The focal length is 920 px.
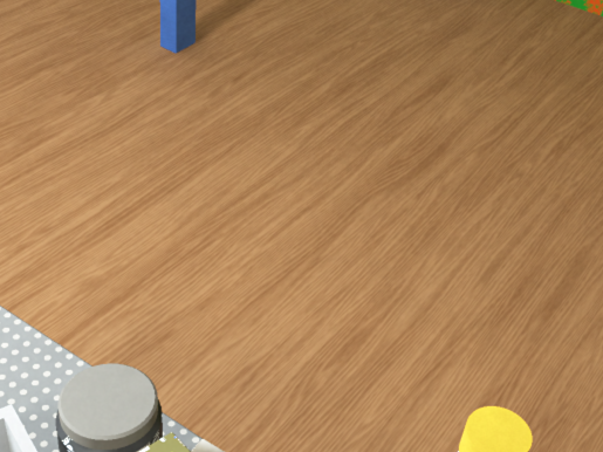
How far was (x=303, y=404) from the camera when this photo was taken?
1588 mm

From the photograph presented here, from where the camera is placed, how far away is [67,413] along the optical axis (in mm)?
638

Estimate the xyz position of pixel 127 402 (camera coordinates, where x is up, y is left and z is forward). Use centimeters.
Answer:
(-12.5, 12.3, 65.1)

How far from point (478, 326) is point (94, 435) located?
1248 mm

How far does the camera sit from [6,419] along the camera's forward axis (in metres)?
0.67

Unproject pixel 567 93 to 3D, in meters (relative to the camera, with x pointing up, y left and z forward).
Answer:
(0.364, -0.728, 2.506)

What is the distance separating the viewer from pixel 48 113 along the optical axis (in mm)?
2202

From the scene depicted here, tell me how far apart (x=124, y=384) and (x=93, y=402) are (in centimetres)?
2.6

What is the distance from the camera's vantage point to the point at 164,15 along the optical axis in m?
2.42

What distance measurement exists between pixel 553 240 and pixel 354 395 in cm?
65.6

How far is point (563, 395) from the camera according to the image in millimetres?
1657

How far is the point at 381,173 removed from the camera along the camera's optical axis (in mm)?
2135

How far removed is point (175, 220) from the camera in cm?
193.7

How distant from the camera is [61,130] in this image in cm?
215.2

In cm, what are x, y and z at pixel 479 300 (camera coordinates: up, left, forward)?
(-14.9, -35.7, 183.2)
